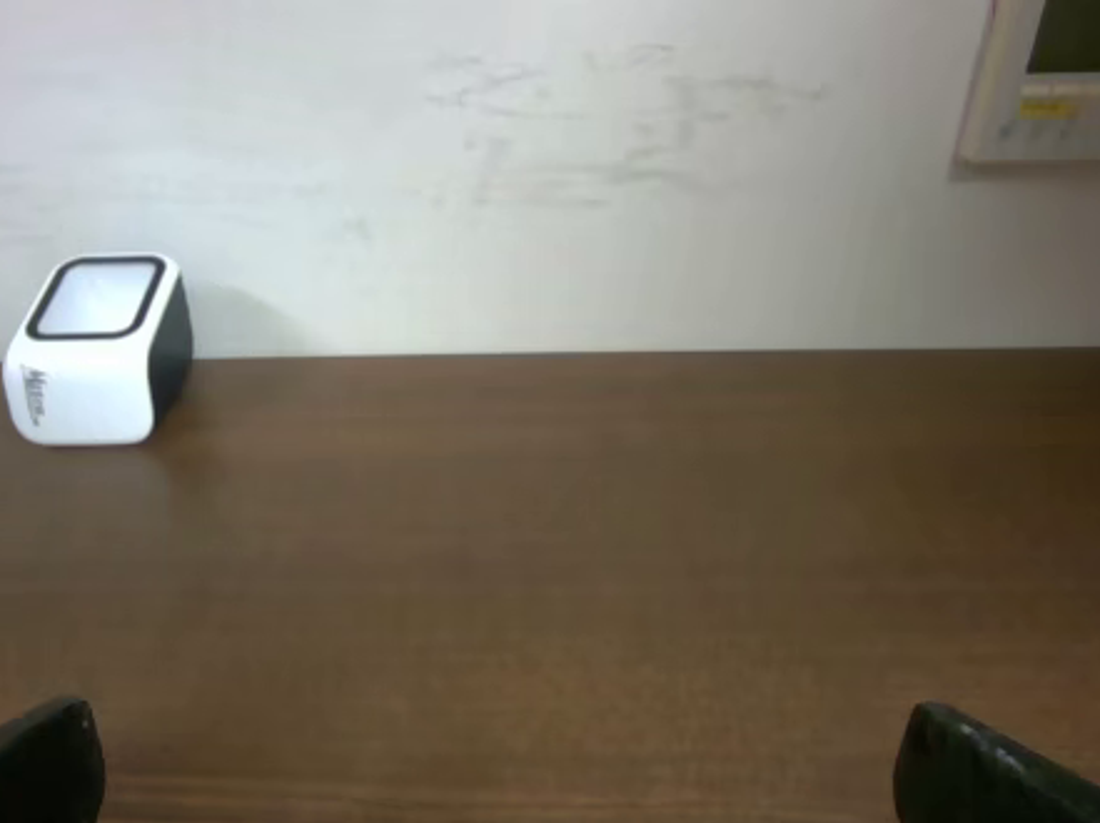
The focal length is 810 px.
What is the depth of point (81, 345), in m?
0.49
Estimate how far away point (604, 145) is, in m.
0.56
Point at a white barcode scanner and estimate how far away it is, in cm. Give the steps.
Pixel: (98, 352)
Edge pixels: (8, 350), (190, 350)
Size in the image = 190 − 8 = 182 px
Real size ≈ 11.5 cm
Distance from the camera = focal length × real size ÷ size in the image = 810 × 11.5 ÷ 182 = 51.2 cm
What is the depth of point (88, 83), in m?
0.54
